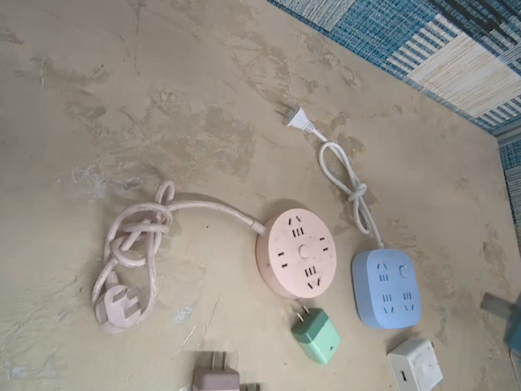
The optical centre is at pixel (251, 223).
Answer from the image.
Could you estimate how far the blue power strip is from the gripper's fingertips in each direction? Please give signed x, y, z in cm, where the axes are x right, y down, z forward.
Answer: [20.2, 4.0, 29.3]
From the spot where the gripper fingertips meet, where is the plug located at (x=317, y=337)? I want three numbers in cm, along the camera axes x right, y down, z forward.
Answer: [9.2, 7.5, 23.3]
